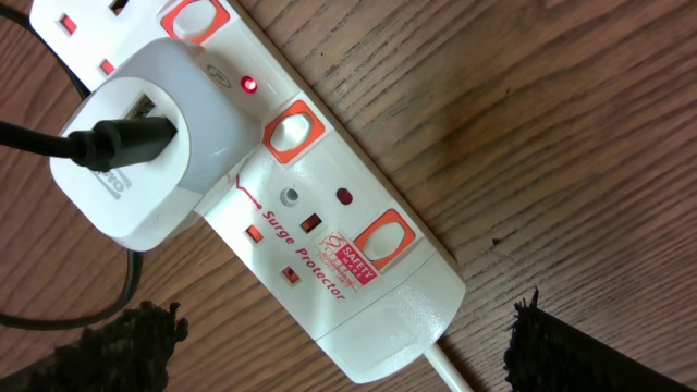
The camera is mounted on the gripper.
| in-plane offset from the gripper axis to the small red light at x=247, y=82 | 0.037 metres left, 0.055 metres up |
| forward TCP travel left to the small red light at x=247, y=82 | 0.064 metres |
